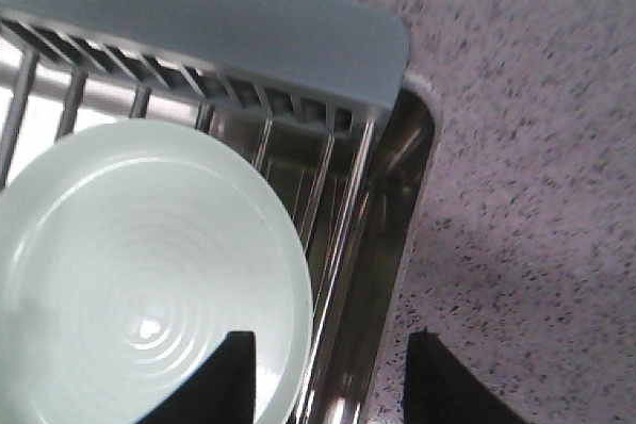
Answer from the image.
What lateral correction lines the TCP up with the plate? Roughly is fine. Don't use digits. Left ninety-three millimetres.
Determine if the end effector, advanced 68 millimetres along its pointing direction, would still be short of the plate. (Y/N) Y.
